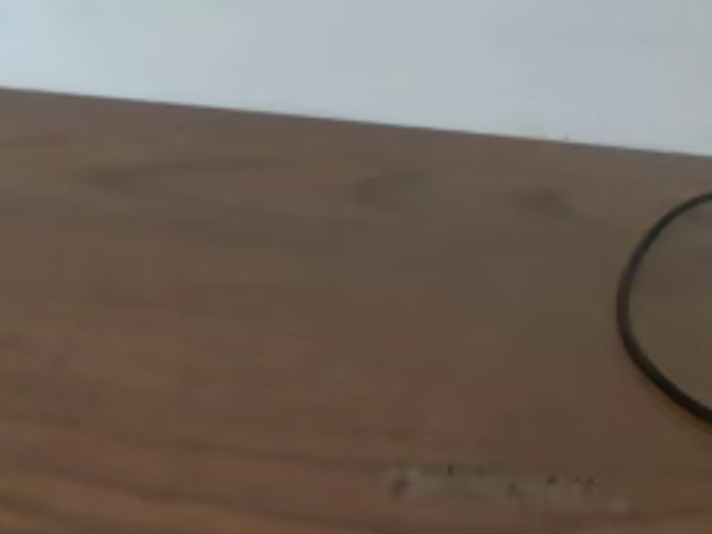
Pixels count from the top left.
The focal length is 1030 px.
A straight line from the surface at <217, 487> to the surface at <522, 421> would be 12.2 cm long.
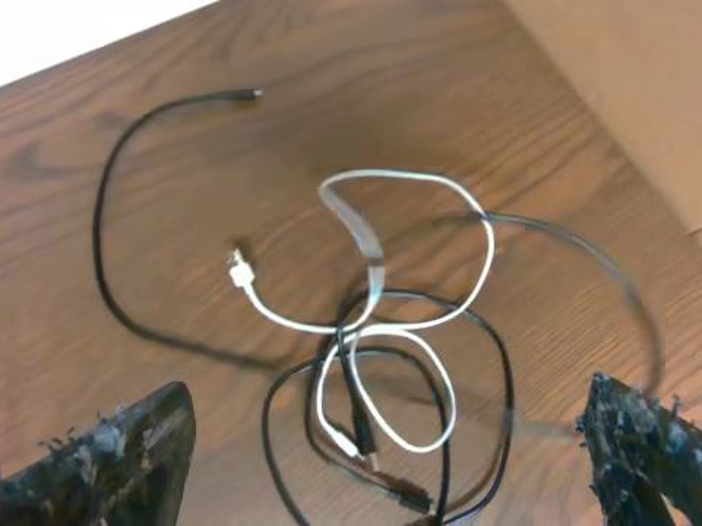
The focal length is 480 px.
A straight line from the surface at <392, 316> to the surface at <130, 28> would be 34.5 cm long.
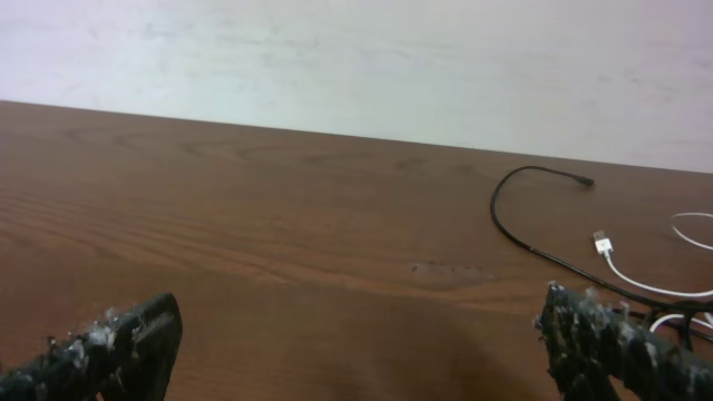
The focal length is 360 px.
A straight line from the surface at <305, 80> to the surface at <431, 303> would be 39.8 cm long.
